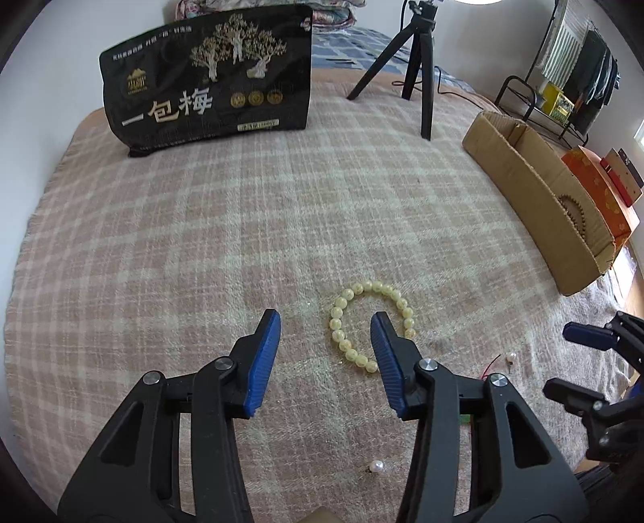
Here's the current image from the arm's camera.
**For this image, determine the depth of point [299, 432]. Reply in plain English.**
The camera is 4.7 in from point [299, 432].

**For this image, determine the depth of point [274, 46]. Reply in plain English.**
The camera is 7.0 in from point [274, 46].

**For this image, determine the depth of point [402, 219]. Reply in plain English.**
The camera is 8.1 in from point [402, 219].

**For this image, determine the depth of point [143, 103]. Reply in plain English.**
The camera is 7.0 in from point [143, 103].

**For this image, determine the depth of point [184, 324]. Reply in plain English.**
The camera is 5.6 in from point [184, 324].

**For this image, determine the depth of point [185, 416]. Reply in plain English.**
The camera is 4.5 in from point [185, 416].

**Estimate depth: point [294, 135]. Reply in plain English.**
Around 10.0 in.

